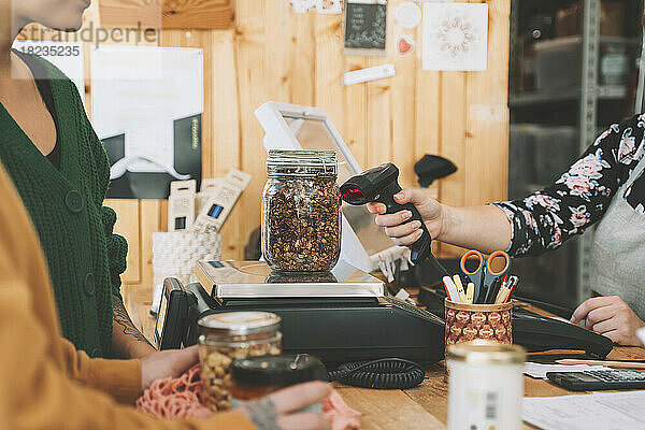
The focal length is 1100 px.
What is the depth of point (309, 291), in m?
1.425
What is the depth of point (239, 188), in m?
2.211
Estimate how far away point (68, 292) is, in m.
1.340
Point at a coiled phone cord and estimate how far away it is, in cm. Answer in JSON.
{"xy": [380, 374], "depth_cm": 139.2}
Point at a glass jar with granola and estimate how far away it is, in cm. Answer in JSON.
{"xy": [301, 211], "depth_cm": 146.7}
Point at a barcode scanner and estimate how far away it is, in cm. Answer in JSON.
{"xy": [385, 194], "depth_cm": 161.1}
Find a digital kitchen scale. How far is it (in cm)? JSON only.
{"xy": [307, 311], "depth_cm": 140.2}
